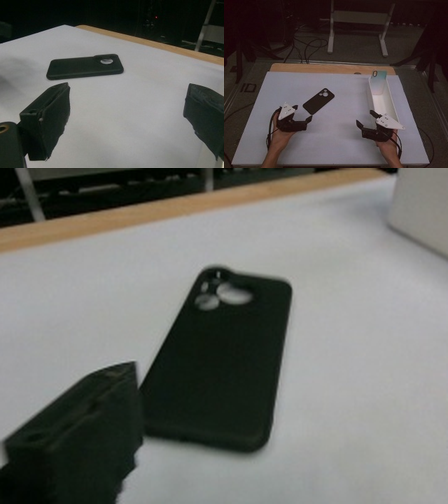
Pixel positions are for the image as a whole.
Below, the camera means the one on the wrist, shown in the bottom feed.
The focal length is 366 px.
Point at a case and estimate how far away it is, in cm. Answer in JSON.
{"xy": [220, 365], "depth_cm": 22.4}
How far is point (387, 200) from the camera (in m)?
0.47
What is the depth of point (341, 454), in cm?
19.8
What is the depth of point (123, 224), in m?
0.41
